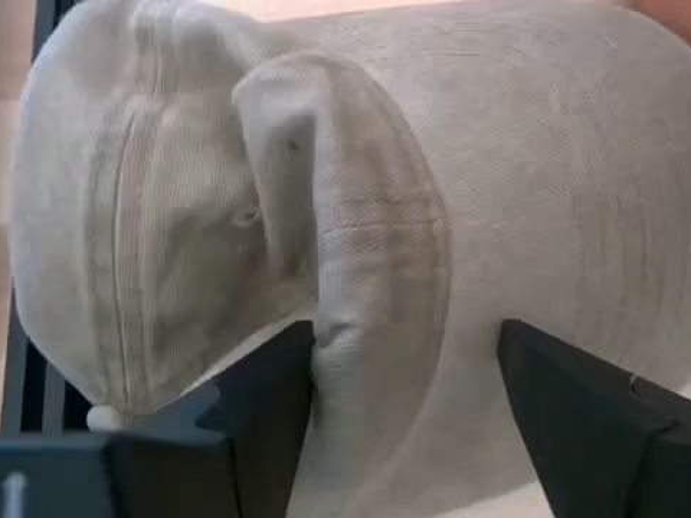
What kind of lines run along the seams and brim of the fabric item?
rows of stitching
Please report the distance between the lens and the surface at (x=605, y=310). Tell me briefly.
Somewhere near 11.2 centimeters.
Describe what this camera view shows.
A light beige cap fills most of the view, with its crown on the left and its brim on the right. Two dark gripper jaws reach in from the bottom edge, spread apart. Parts of a dark object and a light brown surface show at the left edge.
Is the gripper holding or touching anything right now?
The left jaw appears to be up against the cap, but the jaws are wide open and not clamped on it.
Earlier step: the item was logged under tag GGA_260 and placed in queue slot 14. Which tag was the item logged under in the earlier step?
The item was logged under tag GGA_260.
